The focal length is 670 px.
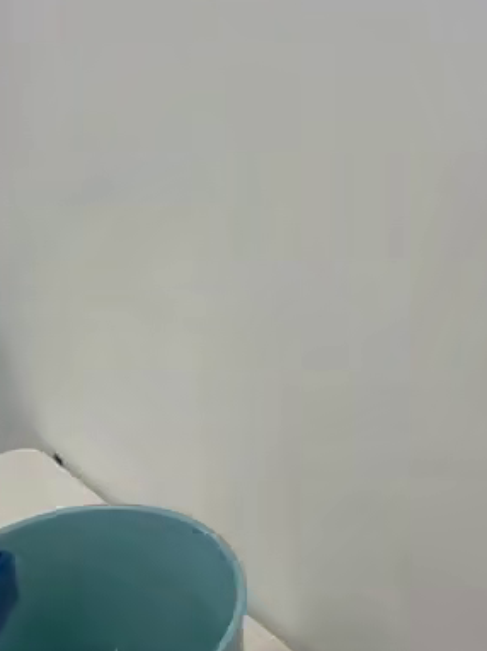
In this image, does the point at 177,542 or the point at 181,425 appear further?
the point at 181,425

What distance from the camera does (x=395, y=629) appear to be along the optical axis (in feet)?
1.450

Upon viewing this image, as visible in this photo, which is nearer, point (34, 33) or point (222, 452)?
point (222, 452)

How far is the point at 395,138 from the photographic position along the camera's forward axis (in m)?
0.347

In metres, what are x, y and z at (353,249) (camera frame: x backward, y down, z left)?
(-0.388, -0.043, -0.063)

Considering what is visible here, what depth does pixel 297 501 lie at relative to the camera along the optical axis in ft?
1.616

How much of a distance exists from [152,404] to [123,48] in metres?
0.306

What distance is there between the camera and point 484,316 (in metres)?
0.329

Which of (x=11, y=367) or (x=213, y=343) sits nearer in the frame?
(x=213, y=343)

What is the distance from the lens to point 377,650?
463 mm

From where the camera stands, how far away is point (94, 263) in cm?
65.3

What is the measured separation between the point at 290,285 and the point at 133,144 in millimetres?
197

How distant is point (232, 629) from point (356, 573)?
0.666 ft

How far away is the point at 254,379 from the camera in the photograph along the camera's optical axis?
49.7cm

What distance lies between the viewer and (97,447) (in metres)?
0.773

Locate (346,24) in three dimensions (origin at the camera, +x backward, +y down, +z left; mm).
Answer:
(-354, -155, -53)

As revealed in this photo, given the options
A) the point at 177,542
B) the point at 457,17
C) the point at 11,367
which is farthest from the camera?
the point at 11,367

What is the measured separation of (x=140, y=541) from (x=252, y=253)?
20.3cm

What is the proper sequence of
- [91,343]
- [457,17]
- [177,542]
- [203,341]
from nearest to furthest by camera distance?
[457,17] < [177,542] < [203,341] < [91,343]

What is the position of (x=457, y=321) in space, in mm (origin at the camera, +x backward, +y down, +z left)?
(-343, -2, -110)

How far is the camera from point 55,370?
81.4 cm

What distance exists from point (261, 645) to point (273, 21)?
481 millimetres

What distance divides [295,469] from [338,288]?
0.151m
